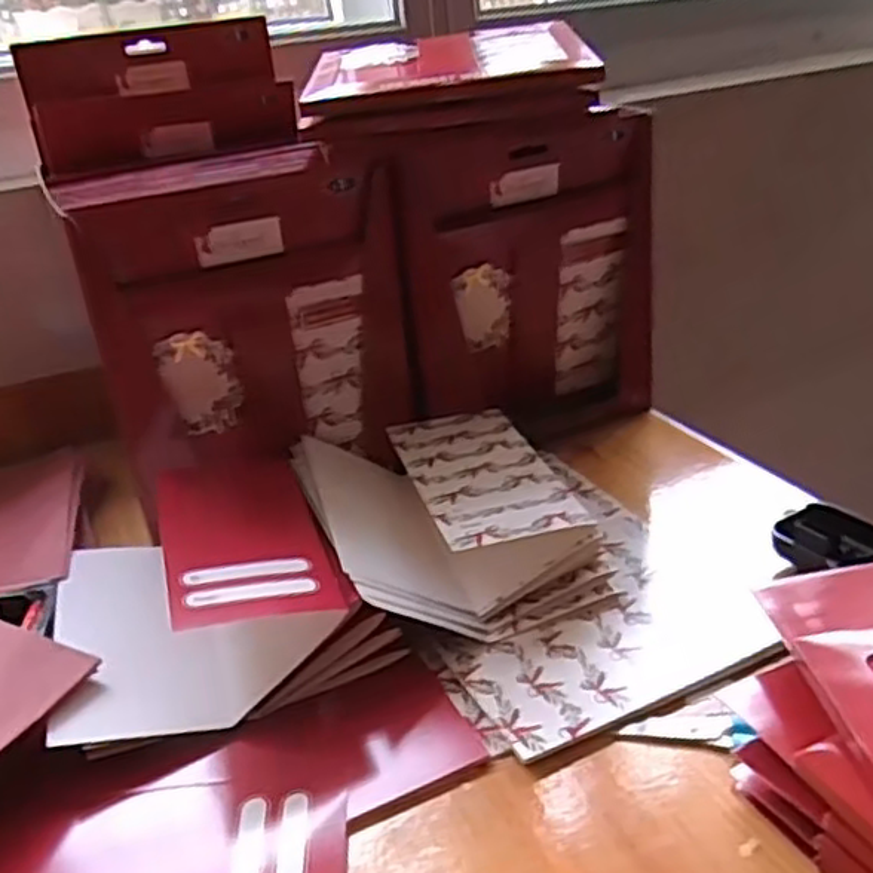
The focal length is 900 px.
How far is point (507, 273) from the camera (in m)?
0.658
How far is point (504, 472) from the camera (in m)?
0.587
